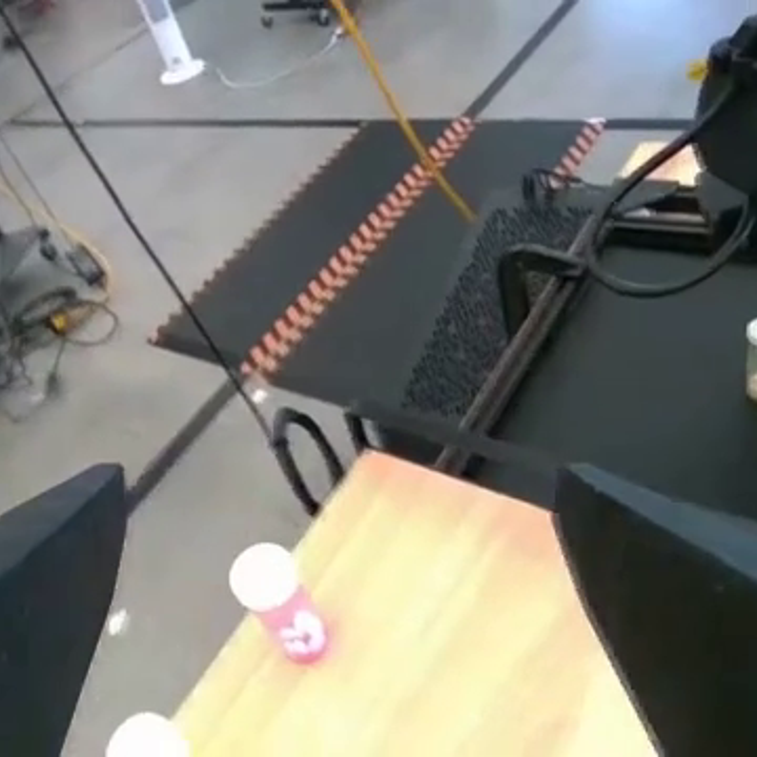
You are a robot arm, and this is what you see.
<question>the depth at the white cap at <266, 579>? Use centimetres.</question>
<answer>27.2 cm</answer>
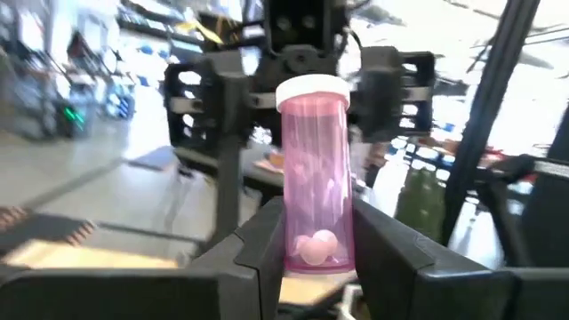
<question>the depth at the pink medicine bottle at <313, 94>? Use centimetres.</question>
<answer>9.9 cm</answer>
